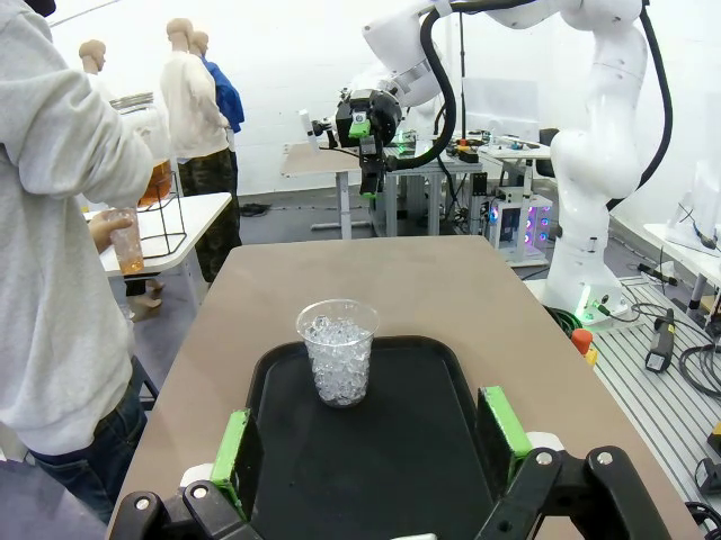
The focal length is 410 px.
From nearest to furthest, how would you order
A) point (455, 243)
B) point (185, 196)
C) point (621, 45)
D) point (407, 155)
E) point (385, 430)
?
point (385, 430), point (621, 45), point (455, 243), point (185, 196), point (407, 155)

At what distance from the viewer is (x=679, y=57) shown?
1984 millimetres

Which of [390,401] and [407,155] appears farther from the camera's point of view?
[407,155]

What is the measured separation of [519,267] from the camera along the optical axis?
271.4cm

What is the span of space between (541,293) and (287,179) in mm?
3686

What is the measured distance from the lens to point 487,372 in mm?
521

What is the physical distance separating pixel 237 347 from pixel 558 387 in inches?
17.86

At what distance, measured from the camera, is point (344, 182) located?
247.9 centimetres

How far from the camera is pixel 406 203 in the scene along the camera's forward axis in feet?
10.34

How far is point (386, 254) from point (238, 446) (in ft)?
2.46

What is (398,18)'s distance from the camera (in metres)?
0.55

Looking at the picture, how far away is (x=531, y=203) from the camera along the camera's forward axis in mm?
2678

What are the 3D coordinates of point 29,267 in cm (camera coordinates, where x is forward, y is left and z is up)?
(35.0, 38.7, 2.8)

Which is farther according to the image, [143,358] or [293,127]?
[293,127]

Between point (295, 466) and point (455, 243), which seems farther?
point (455, 243)

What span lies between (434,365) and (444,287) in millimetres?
227

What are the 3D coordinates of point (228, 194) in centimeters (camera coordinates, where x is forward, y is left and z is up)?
(127.6, 46.8, 32.4)

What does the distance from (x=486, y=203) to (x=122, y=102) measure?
93.86 inches

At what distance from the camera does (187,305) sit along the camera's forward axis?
2307 mm

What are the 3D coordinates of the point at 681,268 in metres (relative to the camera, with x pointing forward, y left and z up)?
(2.747, -2.656, 0.196)

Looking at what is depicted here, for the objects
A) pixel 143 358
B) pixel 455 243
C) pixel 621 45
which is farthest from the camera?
pixel 143 358

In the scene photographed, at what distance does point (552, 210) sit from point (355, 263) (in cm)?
279.7

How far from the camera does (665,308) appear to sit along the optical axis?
88.5cm
